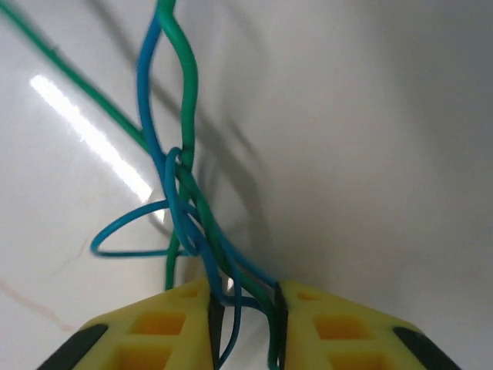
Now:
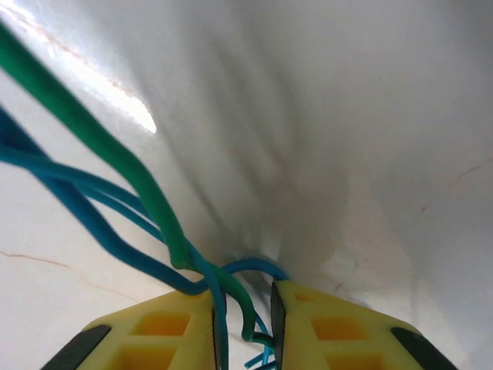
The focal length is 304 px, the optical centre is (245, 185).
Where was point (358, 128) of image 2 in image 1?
[463, 333]
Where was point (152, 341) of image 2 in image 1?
on the gripper
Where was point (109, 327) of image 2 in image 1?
on the gripper
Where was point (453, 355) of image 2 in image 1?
out of view
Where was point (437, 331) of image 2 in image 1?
out of view
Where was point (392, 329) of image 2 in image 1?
on the gripper
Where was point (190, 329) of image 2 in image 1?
on the gripper
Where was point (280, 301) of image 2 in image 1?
on the gripper
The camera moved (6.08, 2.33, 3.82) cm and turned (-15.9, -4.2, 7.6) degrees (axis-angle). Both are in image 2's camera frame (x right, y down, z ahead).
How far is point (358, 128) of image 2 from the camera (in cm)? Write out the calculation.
In image 1: (463, 333)
Lens distortion: small
With the camera's turn undone = (463, 333) rotated by (15.9, 4.2, -7.6) degrees = (492, 215)
Shift in x = 492 - 358 = 134 px
Pixels from centre = 492 - 245 = 247 px
Depth = (focal length * move right - pixels from centre * move ahead) / shift = (304 * 6.08 - 247 * 3.82) / 134 = (1848.32 - 943.54) / 134 = 904.78 / 134 = 6.8 cm
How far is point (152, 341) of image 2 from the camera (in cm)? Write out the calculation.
In image 1: it moves with the camera, so can't triangulate
Estimated depth: about 5.9 cm
